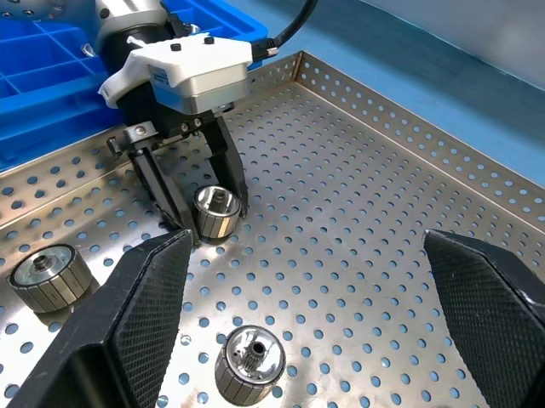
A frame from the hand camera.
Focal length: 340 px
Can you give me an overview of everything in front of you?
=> I'm looking down into a perforated metal tray that has shiny metal cylinders in it. Another gripper, with a white body and black fingers, is reaching down at one of the cylinders. A blue plastic bin is behind it at the upper left, and my own black textured jaws are at the lower edges of the view.
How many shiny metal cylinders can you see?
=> Three cylinders
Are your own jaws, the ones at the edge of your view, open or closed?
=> Open
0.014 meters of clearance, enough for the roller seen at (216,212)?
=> no
